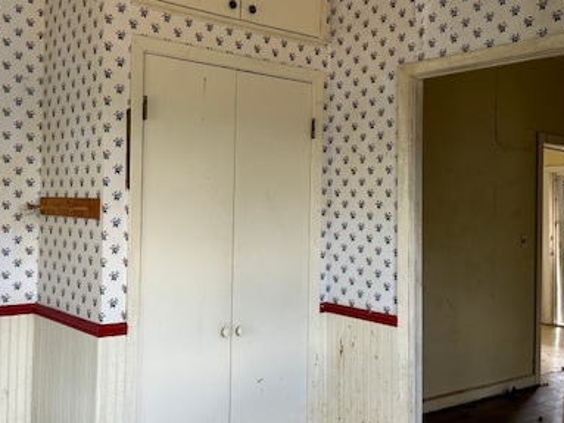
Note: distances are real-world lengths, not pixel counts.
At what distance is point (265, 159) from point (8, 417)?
1609 mm

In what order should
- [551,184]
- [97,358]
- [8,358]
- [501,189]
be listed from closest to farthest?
1. [97,358]
2. [8,358]
3. [501,189]
4. [551,184]

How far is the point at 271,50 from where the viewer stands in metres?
2.90

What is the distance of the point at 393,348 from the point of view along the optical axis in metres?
2.81

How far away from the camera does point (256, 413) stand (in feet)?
9.41

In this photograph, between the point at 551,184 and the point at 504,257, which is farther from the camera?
the point at 551,184

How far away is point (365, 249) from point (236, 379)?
804 mm

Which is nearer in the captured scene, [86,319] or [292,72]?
[86,319]

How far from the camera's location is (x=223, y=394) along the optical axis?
2.76m

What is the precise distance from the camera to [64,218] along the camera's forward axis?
2.64 metres

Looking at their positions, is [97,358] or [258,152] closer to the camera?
[97,358]

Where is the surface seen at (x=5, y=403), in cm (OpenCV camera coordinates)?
(-122, 84, 279)

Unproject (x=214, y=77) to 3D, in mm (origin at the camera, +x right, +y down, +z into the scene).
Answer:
(-286, -564, 2693)

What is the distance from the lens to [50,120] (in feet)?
9.14

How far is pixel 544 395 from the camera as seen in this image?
523 cm

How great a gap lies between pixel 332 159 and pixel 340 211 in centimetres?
25

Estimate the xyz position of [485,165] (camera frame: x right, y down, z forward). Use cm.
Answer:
(155, -35, 506)

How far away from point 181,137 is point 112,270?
0.61m

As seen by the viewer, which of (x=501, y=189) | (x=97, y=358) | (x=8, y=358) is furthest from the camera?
(x=501, y=189)

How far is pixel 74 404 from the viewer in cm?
252

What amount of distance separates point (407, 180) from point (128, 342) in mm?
1310

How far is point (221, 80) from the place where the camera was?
2.71m

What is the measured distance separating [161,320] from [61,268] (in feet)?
1.65
